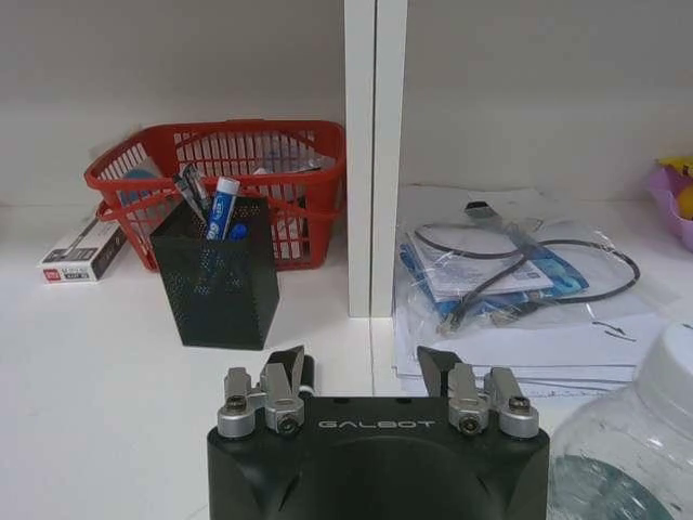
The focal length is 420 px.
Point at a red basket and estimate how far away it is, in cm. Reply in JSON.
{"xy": [282, 179], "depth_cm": 37.3}
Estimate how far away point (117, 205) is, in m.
0.391
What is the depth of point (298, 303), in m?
0.407
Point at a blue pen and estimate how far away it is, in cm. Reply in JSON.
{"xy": [222, 206], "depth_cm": 33.5}
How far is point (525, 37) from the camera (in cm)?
46.8
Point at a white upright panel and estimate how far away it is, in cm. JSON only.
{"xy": [379, 152], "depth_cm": 30.1}
